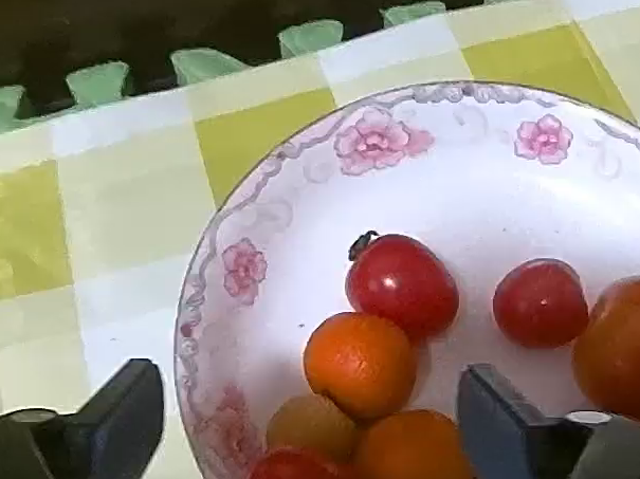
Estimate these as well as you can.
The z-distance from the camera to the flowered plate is 27cm.
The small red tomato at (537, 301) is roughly 3cm across.
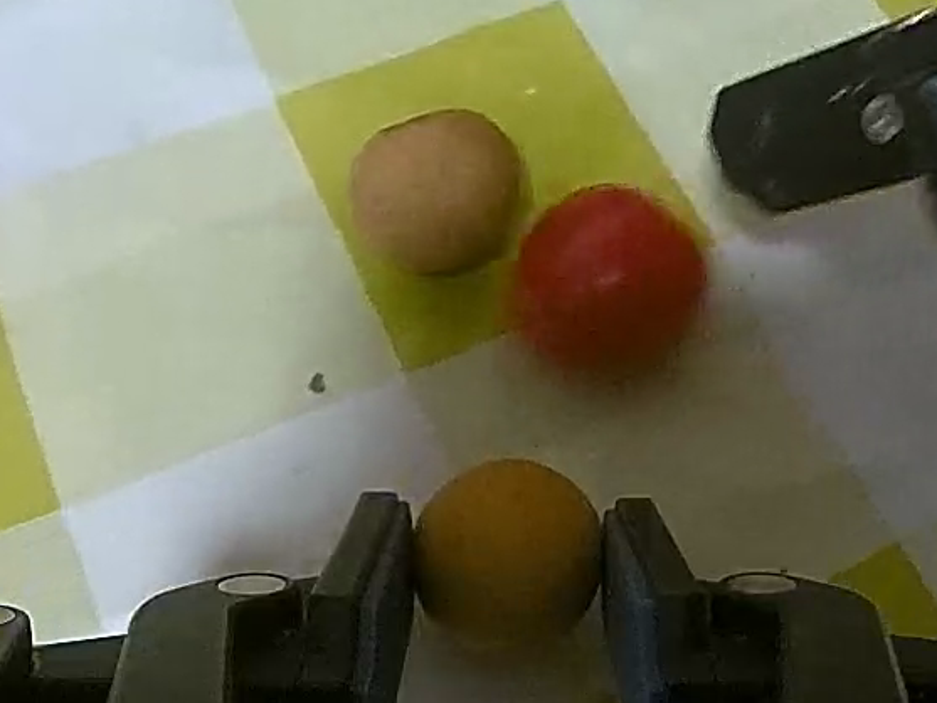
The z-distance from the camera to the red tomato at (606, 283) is 18cm.
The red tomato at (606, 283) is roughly 3cm across.
